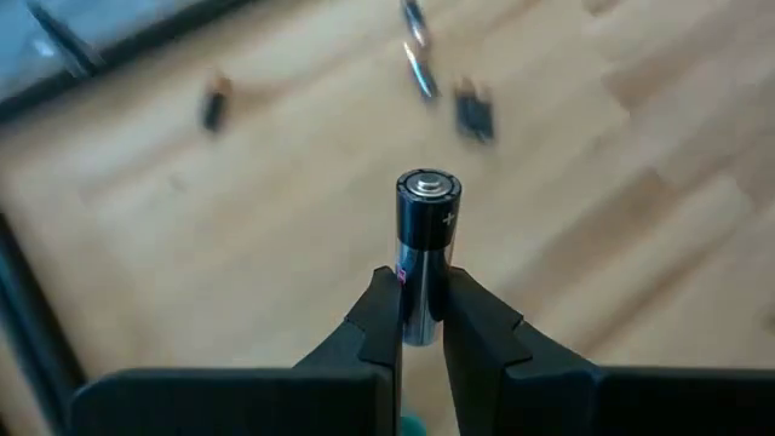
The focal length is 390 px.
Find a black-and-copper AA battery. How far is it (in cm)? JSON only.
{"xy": [429, 189], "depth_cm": 8.7}
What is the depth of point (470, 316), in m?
0.08
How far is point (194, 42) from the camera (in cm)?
33.1
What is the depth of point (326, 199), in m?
0.30
